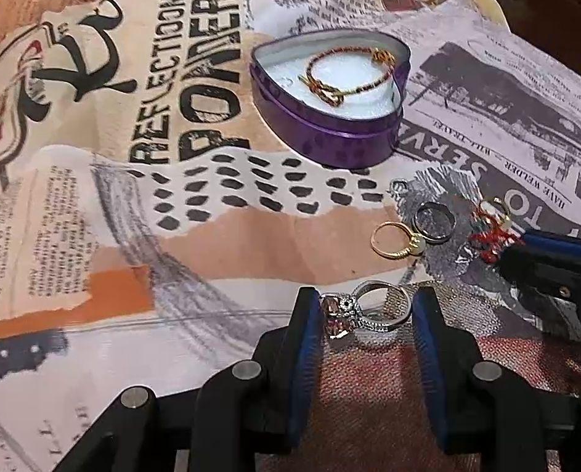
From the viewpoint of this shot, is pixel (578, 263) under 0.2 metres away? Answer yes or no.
Yes.
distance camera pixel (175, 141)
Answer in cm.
Roughly 20.5 centimetres from the viewpoint.
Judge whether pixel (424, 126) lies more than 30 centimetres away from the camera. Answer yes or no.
No.
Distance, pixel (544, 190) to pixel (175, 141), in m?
Just about 0.215 metres.
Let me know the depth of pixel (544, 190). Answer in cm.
18.1 centimetres, roughly.
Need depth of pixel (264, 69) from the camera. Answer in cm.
The depth is 19.8 centimetres.
